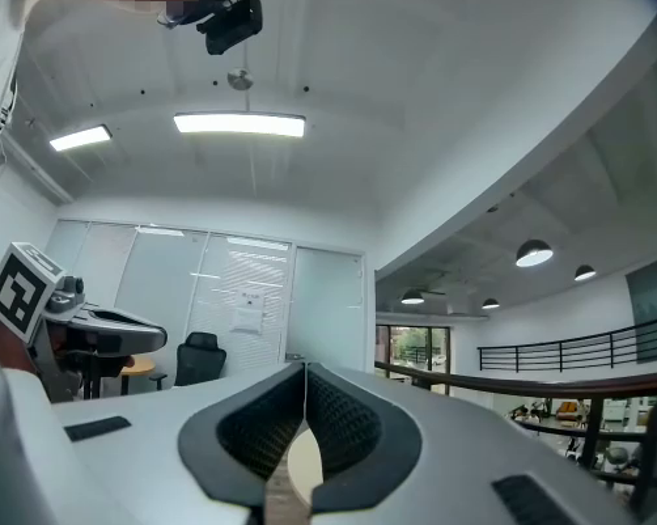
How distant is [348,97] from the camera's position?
1.854 metres

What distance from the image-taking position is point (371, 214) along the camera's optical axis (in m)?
2.874

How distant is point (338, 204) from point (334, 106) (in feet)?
4.186

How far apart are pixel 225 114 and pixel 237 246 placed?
145.3 centimetres

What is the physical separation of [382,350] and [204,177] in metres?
6.038

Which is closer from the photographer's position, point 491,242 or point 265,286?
point 265,286

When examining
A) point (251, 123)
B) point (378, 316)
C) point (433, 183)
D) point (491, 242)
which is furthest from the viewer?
point (378, 316)

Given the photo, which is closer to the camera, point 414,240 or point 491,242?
point 414,240

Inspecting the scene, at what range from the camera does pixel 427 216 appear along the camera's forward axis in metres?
1.693

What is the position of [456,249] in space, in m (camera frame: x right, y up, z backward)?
(3.006, 0.327, -4.295)

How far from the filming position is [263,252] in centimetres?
232.8

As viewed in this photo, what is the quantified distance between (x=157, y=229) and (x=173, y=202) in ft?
1.535

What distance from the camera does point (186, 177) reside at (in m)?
2.456

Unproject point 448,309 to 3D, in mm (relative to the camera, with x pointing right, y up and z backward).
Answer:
(2852, -1085, -4290)

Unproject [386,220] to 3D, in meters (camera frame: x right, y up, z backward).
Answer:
(0.752, 0.540, -2.504)

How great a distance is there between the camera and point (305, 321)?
85.44 inches

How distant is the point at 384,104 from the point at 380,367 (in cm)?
299.7

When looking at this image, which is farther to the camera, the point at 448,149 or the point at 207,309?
the point at 207,309

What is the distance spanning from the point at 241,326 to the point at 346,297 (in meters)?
1.262

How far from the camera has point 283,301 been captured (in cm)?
217.6

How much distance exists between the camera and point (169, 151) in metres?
2.249

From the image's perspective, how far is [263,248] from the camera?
7.695ft

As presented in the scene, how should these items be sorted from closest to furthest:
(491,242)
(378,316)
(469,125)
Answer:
(469,125) < (491,242) < (378,316)
